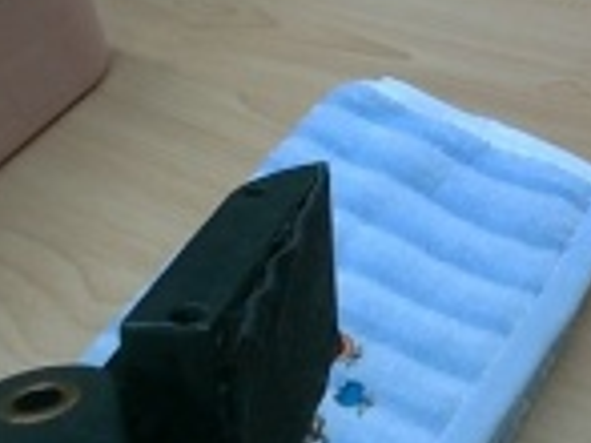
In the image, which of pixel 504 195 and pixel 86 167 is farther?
pixel 86 167

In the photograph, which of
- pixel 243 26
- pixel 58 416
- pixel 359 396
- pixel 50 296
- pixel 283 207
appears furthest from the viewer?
pixel 243 26

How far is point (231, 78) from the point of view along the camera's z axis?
1.312ft

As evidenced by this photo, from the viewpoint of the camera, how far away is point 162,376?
7.2cm

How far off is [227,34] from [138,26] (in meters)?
0.047

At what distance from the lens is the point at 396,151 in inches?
12.07

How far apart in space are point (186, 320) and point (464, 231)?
22.2 centimetres

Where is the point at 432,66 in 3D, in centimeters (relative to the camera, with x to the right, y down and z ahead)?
(6.0, -6.7, 37.7)

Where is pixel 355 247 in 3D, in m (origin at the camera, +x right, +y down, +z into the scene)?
(0.021, 0.009, 0.290)

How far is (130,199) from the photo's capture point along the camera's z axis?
1.177 ft

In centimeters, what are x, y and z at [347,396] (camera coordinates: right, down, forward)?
(1.6, 5.0, 25.5)

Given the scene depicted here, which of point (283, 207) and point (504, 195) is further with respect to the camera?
point (504, 195)

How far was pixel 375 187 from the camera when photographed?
11.87 inches

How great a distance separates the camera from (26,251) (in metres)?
0.352

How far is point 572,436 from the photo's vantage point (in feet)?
0.809

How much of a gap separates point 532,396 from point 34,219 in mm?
206

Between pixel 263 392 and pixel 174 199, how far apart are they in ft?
0.914

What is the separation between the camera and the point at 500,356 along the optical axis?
248 millimetres

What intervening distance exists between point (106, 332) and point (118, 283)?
41mm

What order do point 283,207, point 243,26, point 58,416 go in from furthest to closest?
point 243,26 → point 283,207 → point 58,416

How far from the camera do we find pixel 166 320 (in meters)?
0.073

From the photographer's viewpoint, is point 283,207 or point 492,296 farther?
point 492,296
